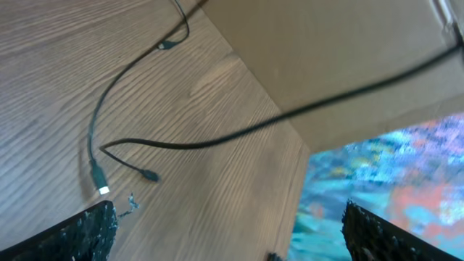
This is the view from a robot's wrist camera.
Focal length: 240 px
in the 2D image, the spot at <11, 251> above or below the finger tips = below
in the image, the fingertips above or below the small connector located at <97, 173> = below
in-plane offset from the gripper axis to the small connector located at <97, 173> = 19.8 cm left / 13.5 cm down
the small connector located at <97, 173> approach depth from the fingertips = 20.9 cm
